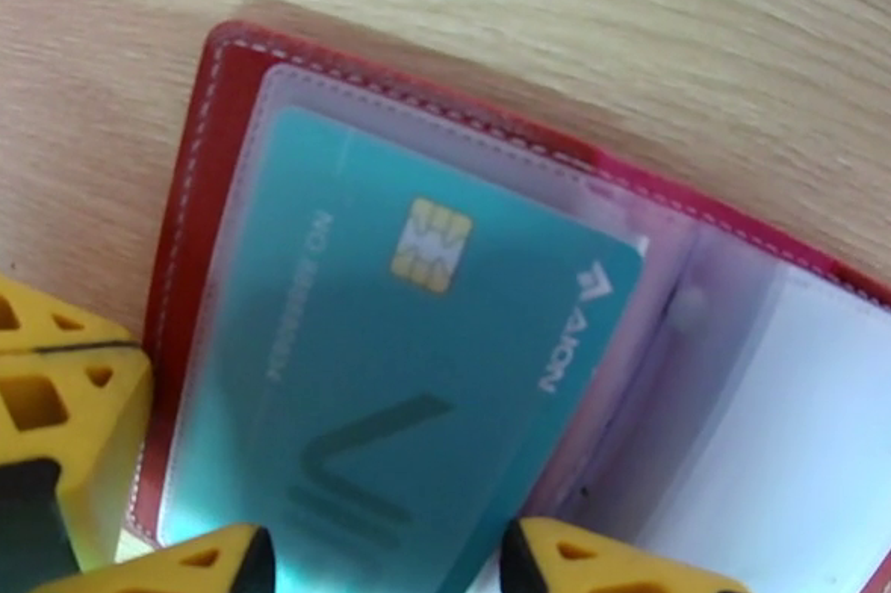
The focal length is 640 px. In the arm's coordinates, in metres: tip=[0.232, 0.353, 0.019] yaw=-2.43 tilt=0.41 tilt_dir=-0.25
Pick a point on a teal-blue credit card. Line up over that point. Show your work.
Teal-blue credit card: pixel (406, 325)
Going straight down, the gripper lands at: (396, 541)
Offset right in the picture: about 0.002 m
Offset up in the picture: about 0.037 m
Picture right, in the arm's axes = (cos(yaw), sin(yaw)) = (cos(-2.43), sin(-2.43)) = (-0.757, -0.653)
Picture up, in the arm's axes = (-sin(yaw), cos(yaw)) = (0.653, -0.757)
Move = offset right * picture right + offset up * picture up = 0.002 * (-0.757, -0.653) + 0.037 * (0.653, -0.757) = (0.023, -0.029) m
Target = tip + move = (0.232, 0.353) + (0.023, -0.029) = (0.255, 0.324) m
Distance to move = sqrt(0.023^2 + (-0.029)^2) = 0.037 m
Lined up already (within 0.02 m)? 0.037 >= 0.02, so no
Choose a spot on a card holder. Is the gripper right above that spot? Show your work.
Card holder: pixel (764, 425)
Going straight down, the gripper lands at: (396, 541)
Offset right in the picture: about 0.057 m
Offset up in the picture: about 0.021 m
Picture right, in the arm's axes = (cos(yaw), sin(yaw)) = (cos(-2.43), sin(-2.43)) = (-0.757, -0.653)
Picture up, in the arm's axes = (-sin(yaw), cos(yaw)) = (0.653, -0.757)
Move = offset right * picture right + offset up * picture up = 0.057 * (-0.757, -0.653) + 0.021 * (0.653, -0.757) = (-0.029, -0.053) m
Target = tip + move = (0.232, 0.353) + (-0.029, -0.053) = (0.203, 0.300) m
Distance to move = sqrt((-0.029)^2 + (-0.053)^2) = 0.060 m
Lined up (within 0.02 m)? 0.060 >= 0.02, so no
